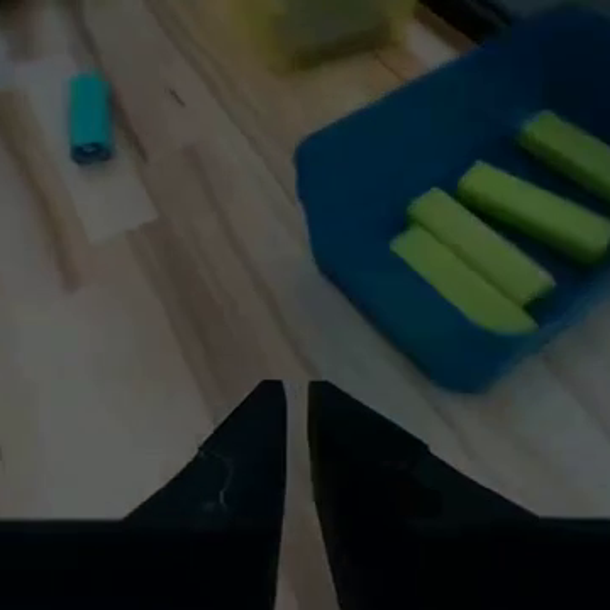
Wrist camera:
Input: Looking at the wrist feed, should the fingers be moved up or down to point at the lime yellow-green block @ (604, 170)?
Output: up
Input: How far must you still advance to be level with the lime yellow-green block @ (604, 170)?
Output: 193 millimeters
Input: Current distance from fingertips to the green block @ (517, 277)?
Output: 186 millimeters
Input: Does aligning the hand with the lime yellow-green block @ (604, 170) involve moving right? (Y/N)
Output: Y
